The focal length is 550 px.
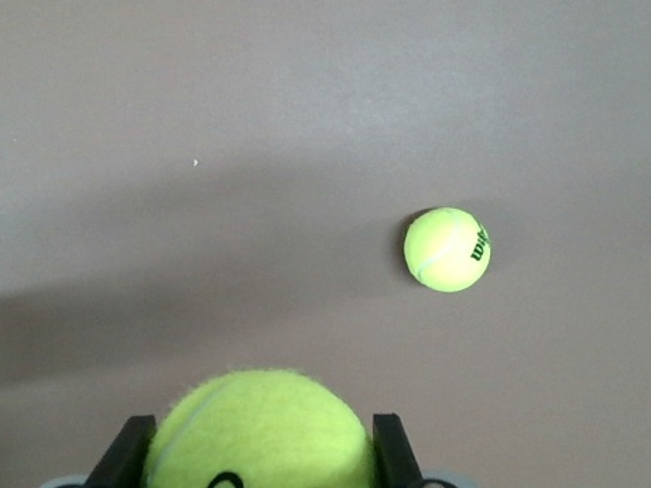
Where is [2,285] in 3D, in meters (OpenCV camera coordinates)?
(-0.286, 0.037, 0.468)

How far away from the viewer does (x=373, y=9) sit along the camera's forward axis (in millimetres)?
445

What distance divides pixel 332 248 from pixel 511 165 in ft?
0.555

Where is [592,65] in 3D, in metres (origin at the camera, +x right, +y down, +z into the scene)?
(0.222, -0.149, 0.462)

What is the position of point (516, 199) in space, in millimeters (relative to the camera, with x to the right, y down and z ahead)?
(164, -38, 479)

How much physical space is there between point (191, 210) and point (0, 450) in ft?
0.959

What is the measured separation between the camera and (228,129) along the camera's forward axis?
456 millimetres

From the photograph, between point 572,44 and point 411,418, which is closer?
point 572,44

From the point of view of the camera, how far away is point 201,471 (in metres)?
0.122

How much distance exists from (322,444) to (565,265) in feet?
1.389

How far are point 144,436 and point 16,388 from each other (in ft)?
1.391

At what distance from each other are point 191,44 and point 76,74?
0.099 m

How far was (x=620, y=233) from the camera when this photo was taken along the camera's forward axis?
1.603 ft

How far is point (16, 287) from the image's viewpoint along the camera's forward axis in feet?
1.539

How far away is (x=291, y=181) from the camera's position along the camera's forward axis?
0.466m

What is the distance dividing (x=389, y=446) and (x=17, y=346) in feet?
1.487

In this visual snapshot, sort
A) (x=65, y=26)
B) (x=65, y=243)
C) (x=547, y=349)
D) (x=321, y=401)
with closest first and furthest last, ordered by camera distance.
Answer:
(x=321, y=401) < (x=65, y=26) < (x=65, y=243) < (x=547, y=349)

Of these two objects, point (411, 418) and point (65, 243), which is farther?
point (411, 418)

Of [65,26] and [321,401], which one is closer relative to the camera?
[321,401]

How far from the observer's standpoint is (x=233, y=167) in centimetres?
46.1

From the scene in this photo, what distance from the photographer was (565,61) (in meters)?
0.461

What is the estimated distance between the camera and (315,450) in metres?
0.124

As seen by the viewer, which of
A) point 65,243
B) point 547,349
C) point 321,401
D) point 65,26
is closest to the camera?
point 321,401
